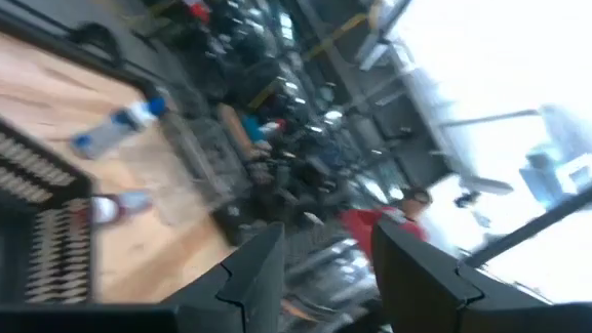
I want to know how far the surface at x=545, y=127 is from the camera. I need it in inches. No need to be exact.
Roughly 107in.
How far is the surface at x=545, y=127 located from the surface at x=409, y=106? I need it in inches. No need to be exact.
~64in
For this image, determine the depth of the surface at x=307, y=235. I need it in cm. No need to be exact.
About 42cm from the camera.
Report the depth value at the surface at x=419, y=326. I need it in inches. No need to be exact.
Its depth is about 3in.
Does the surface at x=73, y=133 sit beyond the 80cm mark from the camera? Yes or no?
No
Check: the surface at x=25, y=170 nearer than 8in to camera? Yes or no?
No
